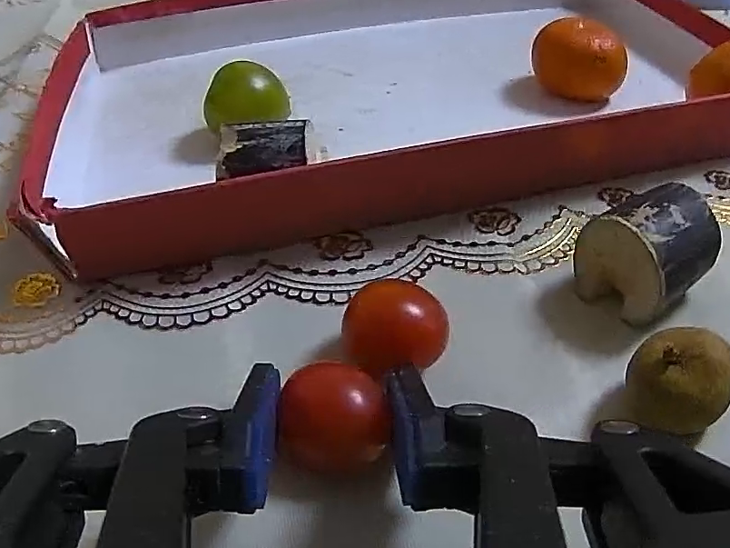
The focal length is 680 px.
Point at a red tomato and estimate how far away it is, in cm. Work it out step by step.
Position in the image: (332, 418)
Edge pixels: (331, 360), (337, 474)
Span in pixels = sqrt((337 - 331)^2 + (474 - 360)^2) = 114 px
Actual span ≈ 2.4 cm
Distance from the camera = focal length * actual span / span in pixels = 680 * 2.4 / 114 = 14.3 cm
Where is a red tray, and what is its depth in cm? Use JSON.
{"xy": [430, 182], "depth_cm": 22.4}
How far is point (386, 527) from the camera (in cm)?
14.2
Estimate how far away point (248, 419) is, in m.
0.112
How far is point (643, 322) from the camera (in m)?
0.185
